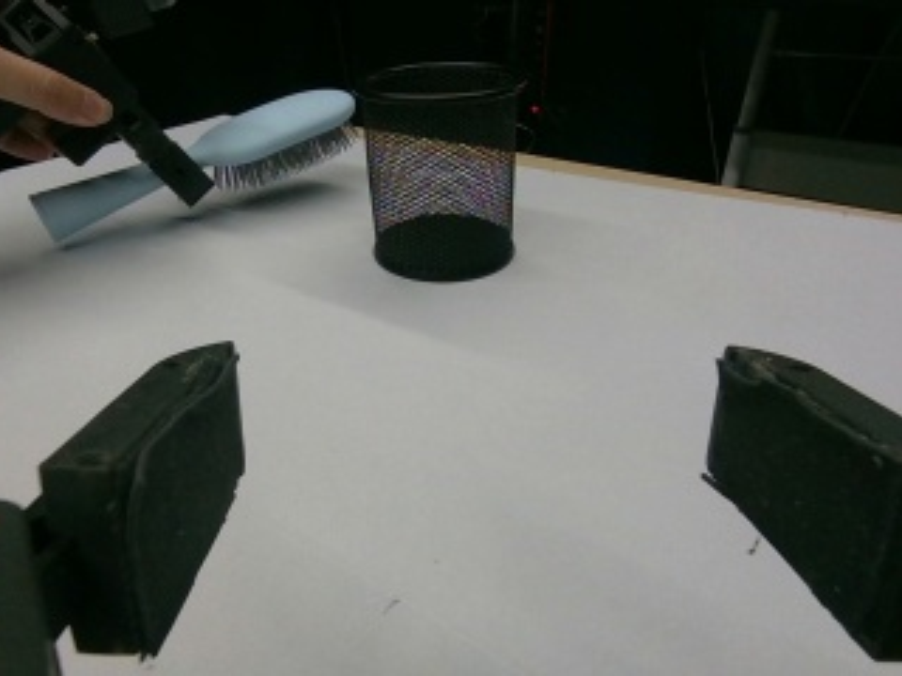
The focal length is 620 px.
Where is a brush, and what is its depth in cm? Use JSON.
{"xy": [288, 133], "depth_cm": 40.6}
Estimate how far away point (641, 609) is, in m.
0.171
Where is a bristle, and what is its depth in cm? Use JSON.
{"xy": [241, 176], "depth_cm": 41.8}
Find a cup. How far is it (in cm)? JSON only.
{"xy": [438, 105], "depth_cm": 28.3}
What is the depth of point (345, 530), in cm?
19.7
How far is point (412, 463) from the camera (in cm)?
22.1
